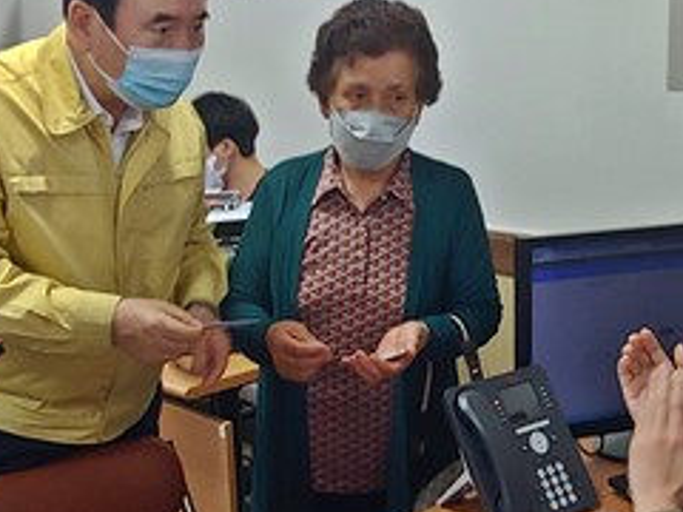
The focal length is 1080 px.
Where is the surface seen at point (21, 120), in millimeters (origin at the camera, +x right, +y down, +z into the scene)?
(-477, -201, 1592)

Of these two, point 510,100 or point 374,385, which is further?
point 510,100

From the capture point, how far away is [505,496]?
4.83 feet

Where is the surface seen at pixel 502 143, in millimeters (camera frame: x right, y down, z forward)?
(407, -285, 2748)

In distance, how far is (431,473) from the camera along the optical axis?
1842 millimetres

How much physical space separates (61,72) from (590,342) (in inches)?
36.5

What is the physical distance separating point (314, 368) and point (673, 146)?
45.8 inches

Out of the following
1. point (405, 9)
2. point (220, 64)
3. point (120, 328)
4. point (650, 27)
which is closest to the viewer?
point (120, 328)

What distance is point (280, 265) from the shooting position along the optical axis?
1833 mm

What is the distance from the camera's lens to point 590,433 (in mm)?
1737

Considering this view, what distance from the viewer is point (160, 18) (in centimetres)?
162

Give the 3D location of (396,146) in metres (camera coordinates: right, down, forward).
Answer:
(0.09, -0.18, 1.80)

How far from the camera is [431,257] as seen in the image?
70.9 inches

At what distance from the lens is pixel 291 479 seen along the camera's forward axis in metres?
1.83

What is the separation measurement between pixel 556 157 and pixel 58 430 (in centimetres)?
146

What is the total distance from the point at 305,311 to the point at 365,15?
0.50m

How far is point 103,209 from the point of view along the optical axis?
1.67 m

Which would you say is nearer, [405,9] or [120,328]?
[120,328]

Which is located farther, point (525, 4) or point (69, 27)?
point (525, 4)

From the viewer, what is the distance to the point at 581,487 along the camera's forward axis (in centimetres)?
155

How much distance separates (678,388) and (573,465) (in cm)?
38

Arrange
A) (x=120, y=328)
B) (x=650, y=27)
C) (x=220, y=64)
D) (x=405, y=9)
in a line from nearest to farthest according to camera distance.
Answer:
(x=120, y=328), (x=405, y=9), (x=650, y=27), (x=220, y=64)

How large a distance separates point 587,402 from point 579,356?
8 cm
